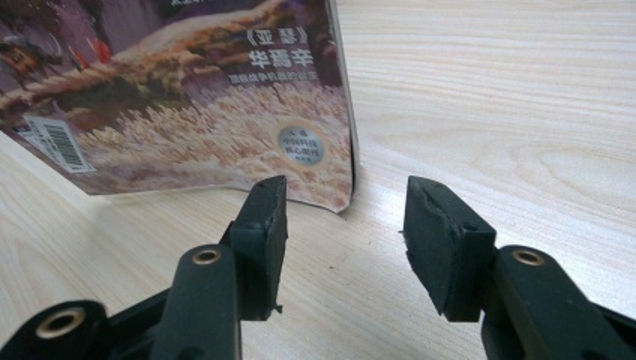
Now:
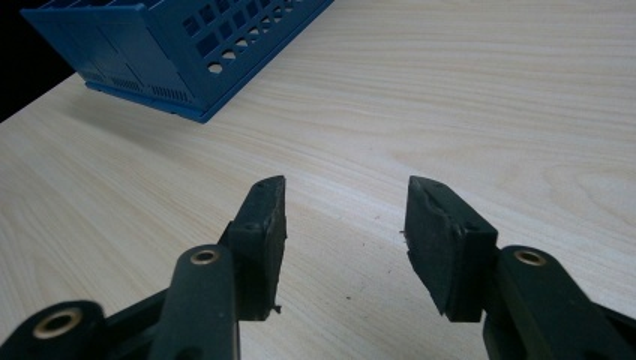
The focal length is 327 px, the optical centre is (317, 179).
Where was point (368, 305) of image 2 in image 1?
[350, 273]
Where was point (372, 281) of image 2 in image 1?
[354, 251]
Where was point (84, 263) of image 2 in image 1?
[70, 245]
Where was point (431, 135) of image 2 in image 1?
[409, 120]
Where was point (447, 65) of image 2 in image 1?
[425, 56]
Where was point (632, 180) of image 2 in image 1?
[586, 157]
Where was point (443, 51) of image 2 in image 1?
[421, 44]
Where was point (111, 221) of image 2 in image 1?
[97, 205]
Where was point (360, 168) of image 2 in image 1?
hidden
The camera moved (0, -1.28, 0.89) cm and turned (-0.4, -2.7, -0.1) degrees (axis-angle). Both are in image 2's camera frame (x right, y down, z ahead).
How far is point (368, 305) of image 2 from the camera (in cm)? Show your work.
In image 1: (350, 273)
Lens distortion: small
With the camera's turn undone = (350, 273) rotated by (0.4, 2.7, 0.1) degrees = (365, 271)
Disparity in y = 271 - 305 = -34 px
Pixels from centre = 271 - 179 = 92 px
Depth = (focal length * move down - pixels from centre * move ahead) / disparity = (327 * (-1.28) - 92 * 0.89) / (-34) = (-418.56 - 81.88) / (-34) = -500.44 / (-34) = 14.7 cm
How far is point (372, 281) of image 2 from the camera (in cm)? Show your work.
In image 1: (354, 251)
Lens distortion: small
With the camera's turn undone = (354, 251) rotated by (0.4, 2.7, 0.1) degrees = (370, 249)
Disparity in y = 249 - 281 = -32 px
Pixels from centre = 249 - 179 = 70 px
Depth = (focal length * move down - pixels from centre * move ahead) / disparity = (327 * (-1.28) - 70 * 0.89) / (-32) = (-418.56 - 62.3) / (-32) = -480.86 / (-32) = 15.0 cm
